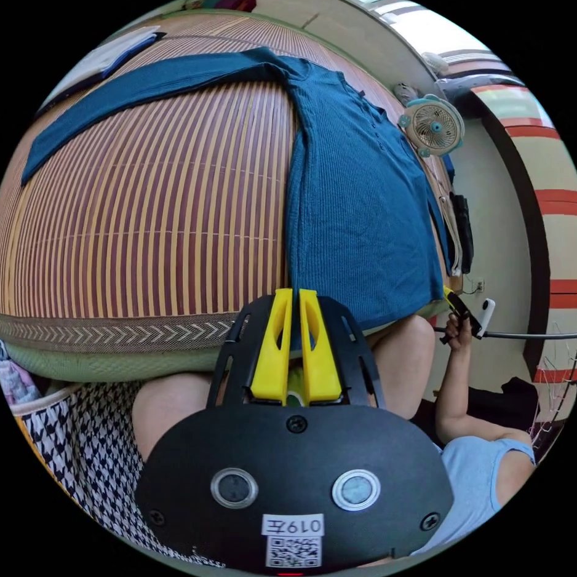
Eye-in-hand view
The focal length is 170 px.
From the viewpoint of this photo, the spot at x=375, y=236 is 29 centimeters away.
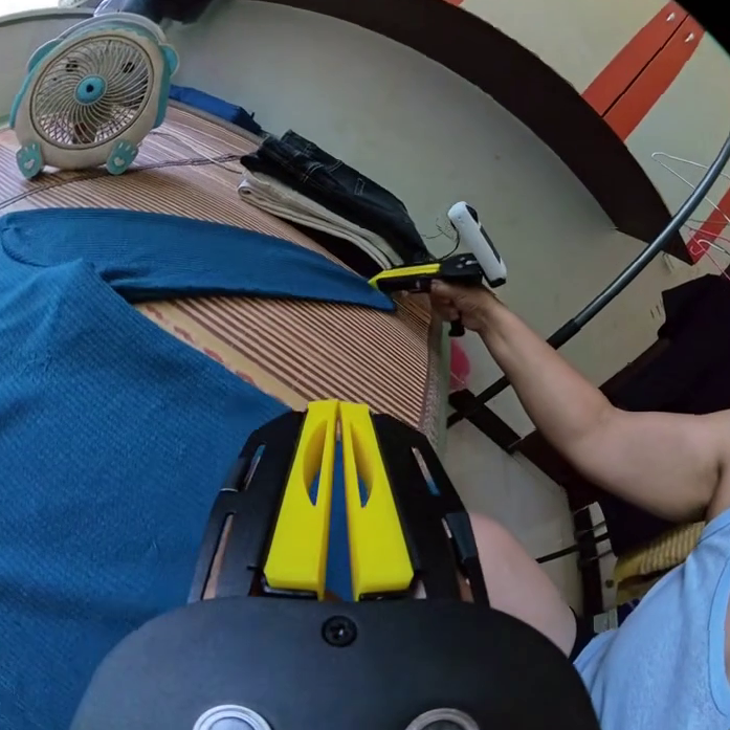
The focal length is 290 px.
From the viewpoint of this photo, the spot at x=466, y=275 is 44 centimeters away.
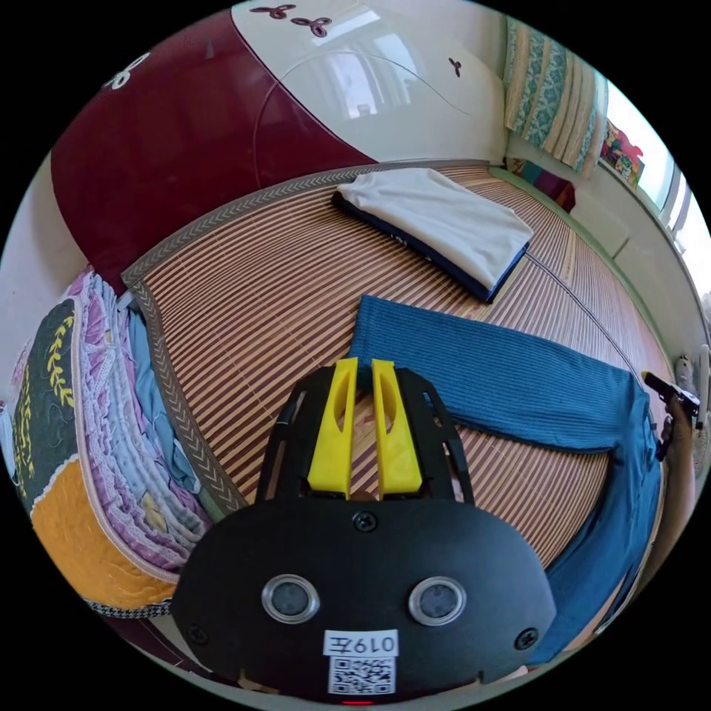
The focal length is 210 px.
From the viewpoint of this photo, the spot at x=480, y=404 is 21 centimeters away.
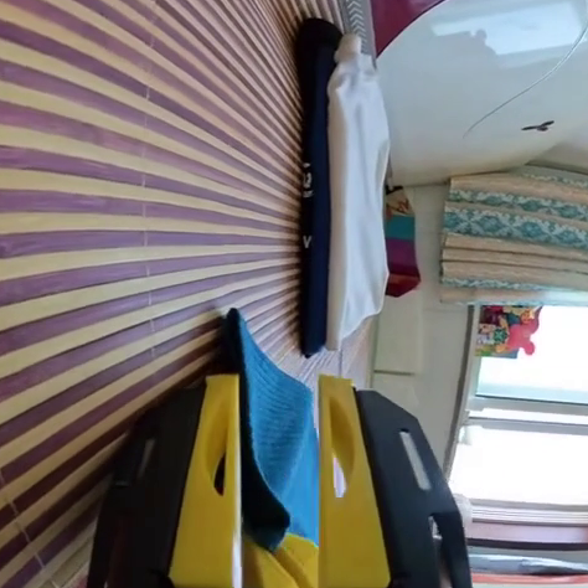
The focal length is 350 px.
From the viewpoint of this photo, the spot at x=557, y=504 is 175 centimeters away.
